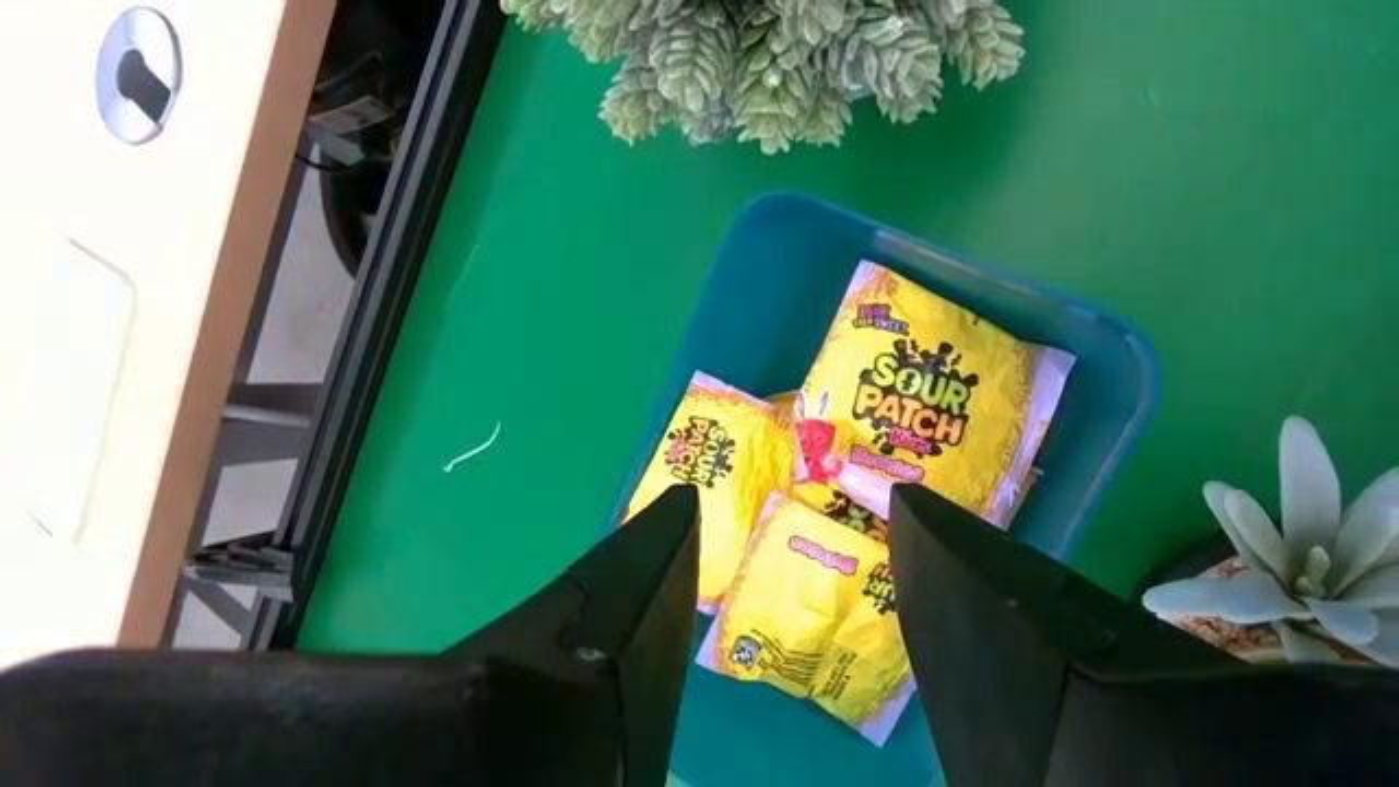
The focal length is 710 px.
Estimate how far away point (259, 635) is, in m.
0.393
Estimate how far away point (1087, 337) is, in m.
0.221
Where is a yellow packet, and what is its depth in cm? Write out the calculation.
Position in the image: (726, 451)
Edge pixels: (652, 460), (757, 519)
Apparent size = √((757 - 652)² + (519 - 460)²) = 120 px
True size ≈ 4.3 cm
Depth = focal length · true size / apparent size = 710 · 4.3 / 120 = 25.4 cm
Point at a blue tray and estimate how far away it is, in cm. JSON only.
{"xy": [755, 739], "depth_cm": 26.3}
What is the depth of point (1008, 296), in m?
0.226
